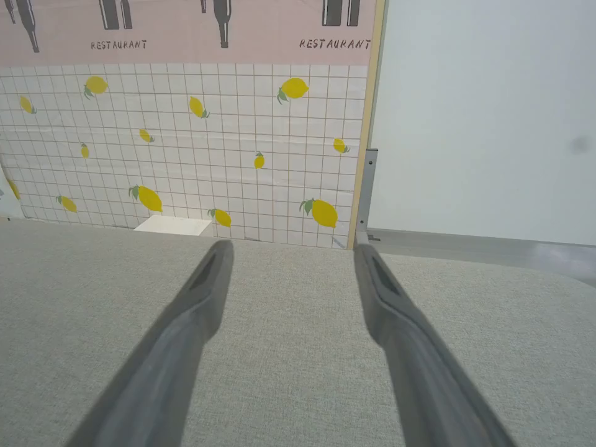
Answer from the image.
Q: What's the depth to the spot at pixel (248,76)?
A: About 0.808 m.
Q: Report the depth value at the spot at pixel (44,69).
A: About 0.859 m.
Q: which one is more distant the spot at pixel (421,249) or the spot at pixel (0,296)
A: The spot at pixel (421,249).
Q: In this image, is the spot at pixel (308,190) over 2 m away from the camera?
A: No.
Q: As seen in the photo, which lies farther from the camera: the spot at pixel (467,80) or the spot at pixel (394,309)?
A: The spot at pixel (467,80).
